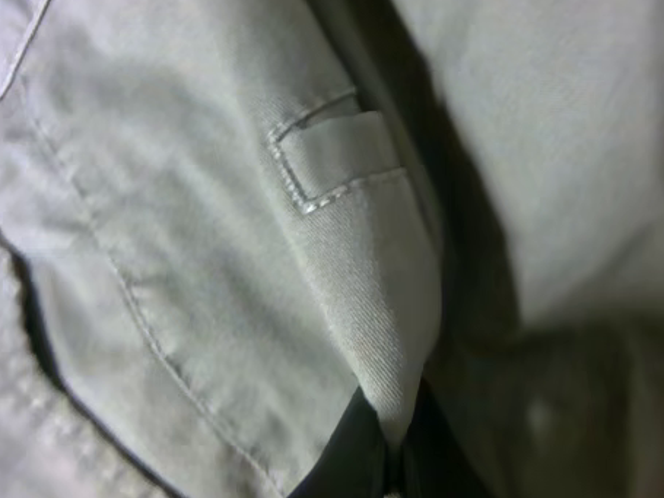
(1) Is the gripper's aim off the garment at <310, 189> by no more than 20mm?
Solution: No
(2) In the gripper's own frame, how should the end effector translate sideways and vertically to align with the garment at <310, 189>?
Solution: The in-plane displacement from the gripper axis to the garment at <310, 189> amounts to 0.019m left and 0.038m up.
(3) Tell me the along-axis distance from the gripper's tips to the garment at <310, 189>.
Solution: To be level with the garment at <310, 189>, the gripper must still advance 0.026m.
